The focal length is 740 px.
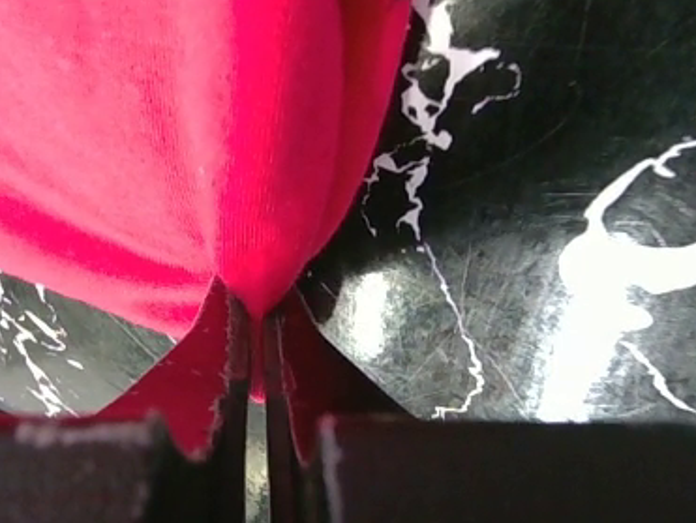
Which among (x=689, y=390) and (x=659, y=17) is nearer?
(x=659, y=17)

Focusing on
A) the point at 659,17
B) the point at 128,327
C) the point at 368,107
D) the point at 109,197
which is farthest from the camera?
the point at 128,327

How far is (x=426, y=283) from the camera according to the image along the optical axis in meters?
0.135

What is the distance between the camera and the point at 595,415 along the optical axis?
13.9 centimetres

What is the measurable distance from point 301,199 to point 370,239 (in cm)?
2.3

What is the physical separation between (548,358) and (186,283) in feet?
0.236

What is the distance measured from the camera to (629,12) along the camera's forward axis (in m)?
0.087

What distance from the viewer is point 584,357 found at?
13.0 cm

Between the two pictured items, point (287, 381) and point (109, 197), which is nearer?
point (287, 381)

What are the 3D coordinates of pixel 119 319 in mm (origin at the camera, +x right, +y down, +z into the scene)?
(-63, 16, 199)

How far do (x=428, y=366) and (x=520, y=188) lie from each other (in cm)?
5.1

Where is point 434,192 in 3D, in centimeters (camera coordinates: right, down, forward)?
(1.4, -1.1, 11.9)

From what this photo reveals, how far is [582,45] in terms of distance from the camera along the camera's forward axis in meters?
0.092

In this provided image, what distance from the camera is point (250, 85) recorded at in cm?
10.1

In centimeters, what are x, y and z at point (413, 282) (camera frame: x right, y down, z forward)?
(1.2, 0.3, 13.6)

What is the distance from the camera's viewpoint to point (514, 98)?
10.1 cm

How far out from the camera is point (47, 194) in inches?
6.09

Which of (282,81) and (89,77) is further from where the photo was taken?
(89,77)

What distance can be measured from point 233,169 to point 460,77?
0.118 ft

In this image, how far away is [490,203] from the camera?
0.116m

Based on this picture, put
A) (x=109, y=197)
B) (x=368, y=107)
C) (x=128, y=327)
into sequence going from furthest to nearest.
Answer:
(x=128, y=327)
(x=109, y=197)
(x=368, y=107)

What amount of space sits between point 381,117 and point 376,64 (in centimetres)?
1.0
